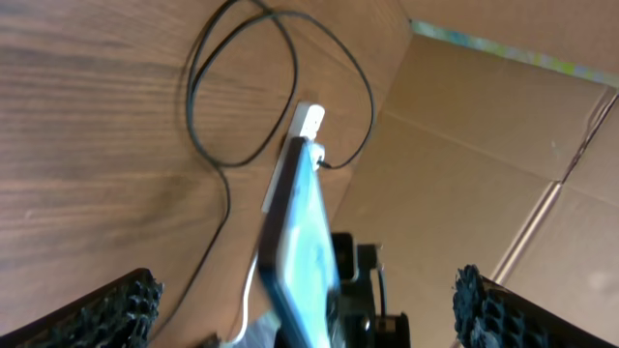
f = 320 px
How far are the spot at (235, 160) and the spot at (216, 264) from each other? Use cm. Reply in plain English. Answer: The segment joining the spot at (235, 160) and the spot at (216, 264) has a length of 19.0 centimeters.
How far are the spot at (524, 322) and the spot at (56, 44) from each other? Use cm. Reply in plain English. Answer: The segment joining the spot at (524, 322) and the spot at (56, 44) has a length of 29.9 centimeters.
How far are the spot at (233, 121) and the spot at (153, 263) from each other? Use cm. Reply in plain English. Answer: The segment joining the spot at (233, 121) and the spot at (153, 263) has a length of 20.6 centimeters.
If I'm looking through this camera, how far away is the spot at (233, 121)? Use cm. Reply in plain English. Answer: The camera sees the spot at (233, 121) at a depth of 40.3 centimeters.
